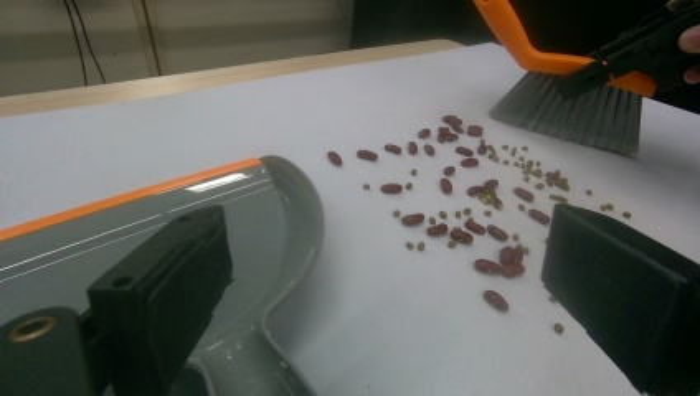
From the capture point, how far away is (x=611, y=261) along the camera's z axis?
72 millimetres

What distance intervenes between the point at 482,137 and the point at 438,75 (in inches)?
6.54

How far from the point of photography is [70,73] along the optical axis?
3.631 feet

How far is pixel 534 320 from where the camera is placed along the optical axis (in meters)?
0.19

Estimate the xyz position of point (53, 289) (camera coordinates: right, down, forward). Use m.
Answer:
(-0.146, 0.046, 0.176)

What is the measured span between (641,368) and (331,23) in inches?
67.54

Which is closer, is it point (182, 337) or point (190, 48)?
point (182, 337)

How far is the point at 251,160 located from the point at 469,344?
191 millimetres

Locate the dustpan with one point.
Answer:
(165, 223)

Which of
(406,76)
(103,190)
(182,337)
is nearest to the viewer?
(182,337)

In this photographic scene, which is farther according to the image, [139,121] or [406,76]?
[406,76]

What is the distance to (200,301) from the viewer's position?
0.250ft

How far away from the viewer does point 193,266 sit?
0.07m

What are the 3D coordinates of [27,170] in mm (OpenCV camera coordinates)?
(-221, -18, 243)

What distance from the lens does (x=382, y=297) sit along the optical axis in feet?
0.64

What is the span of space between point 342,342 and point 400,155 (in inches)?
7.11

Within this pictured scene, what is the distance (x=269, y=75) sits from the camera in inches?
18.37

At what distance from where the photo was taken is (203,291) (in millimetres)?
77
